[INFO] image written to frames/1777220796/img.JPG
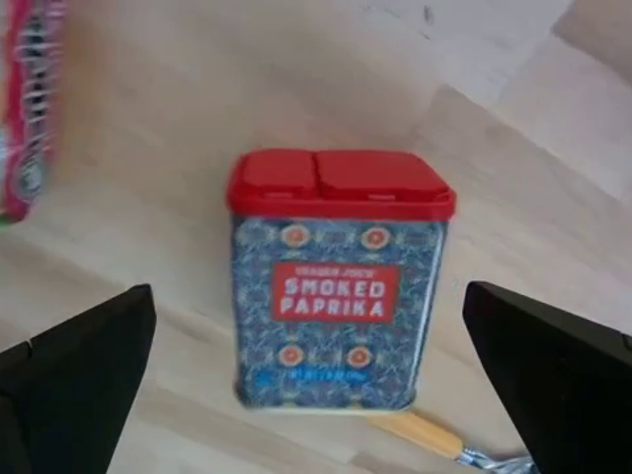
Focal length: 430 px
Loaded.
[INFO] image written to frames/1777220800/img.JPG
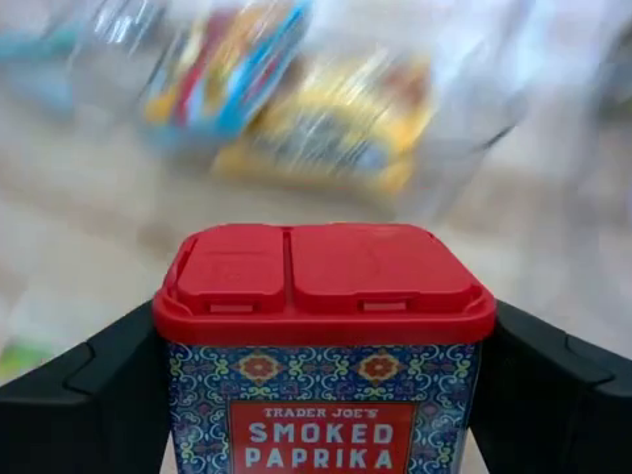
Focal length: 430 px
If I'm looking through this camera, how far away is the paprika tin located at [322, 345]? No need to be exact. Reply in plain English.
The camera is 8 cm from the paprika tin located at [322, 345].
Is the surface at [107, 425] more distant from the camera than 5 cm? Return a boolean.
True
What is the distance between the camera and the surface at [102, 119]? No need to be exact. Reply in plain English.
36 cm or so.
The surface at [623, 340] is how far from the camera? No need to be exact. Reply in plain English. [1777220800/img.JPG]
Estimated at 26 cm.
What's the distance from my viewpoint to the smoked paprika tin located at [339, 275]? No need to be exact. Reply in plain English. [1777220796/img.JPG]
13 cm, roughly.
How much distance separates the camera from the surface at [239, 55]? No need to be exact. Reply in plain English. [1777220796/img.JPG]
The camera is 14 cm from the surface at [239, 55].
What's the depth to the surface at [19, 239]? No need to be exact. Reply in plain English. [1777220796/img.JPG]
16 cm, roughly.
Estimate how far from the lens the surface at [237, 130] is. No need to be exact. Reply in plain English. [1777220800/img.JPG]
Close to 28 cm.
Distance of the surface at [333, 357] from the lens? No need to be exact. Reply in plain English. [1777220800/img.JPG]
8 cm or so.
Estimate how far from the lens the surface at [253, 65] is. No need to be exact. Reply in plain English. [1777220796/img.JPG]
14 cm.
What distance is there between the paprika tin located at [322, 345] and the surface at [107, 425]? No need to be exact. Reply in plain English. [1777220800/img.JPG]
Roughly 4 cm.
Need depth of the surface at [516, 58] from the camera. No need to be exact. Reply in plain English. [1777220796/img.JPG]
It's about 15 cm away.
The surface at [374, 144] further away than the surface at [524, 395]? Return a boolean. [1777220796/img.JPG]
True
